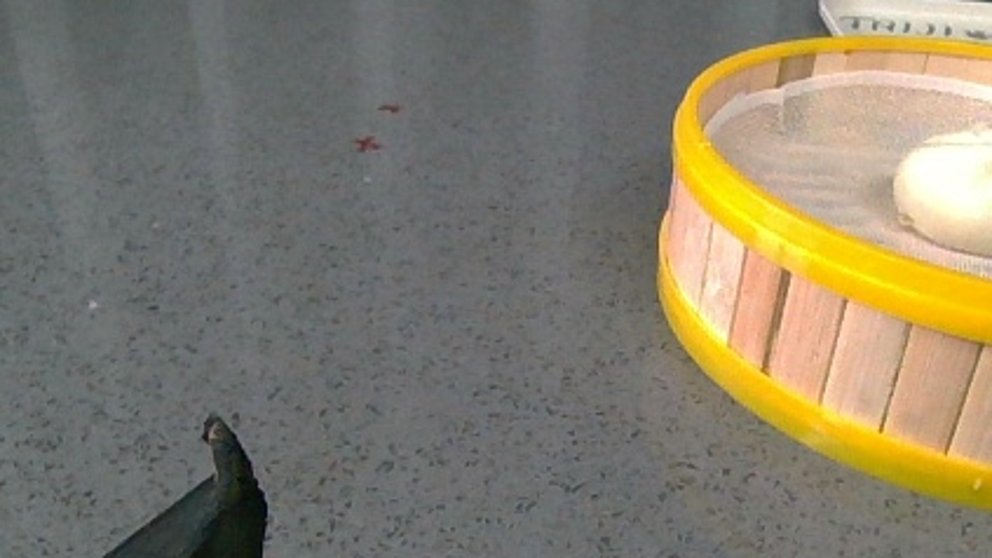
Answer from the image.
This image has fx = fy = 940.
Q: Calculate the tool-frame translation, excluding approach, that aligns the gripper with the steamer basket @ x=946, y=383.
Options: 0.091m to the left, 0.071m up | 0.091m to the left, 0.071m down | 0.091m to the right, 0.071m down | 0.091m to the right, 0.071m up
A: 0.091m to the right, 0.071m down
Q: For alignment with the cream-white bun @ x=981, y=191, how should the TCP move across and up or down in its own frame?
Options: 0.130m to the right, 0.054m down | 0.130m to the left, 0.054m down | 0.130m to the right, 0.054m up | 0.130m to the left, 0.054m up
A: 0.130m to the right, 0.054m down
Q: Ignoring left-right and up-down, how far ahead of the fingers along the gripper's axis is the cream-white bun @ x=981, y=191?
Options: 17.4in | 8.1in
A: 8.1in
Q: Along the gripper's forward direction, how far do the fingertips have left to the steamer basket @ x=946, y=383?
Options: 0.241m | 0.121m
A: 0.121m
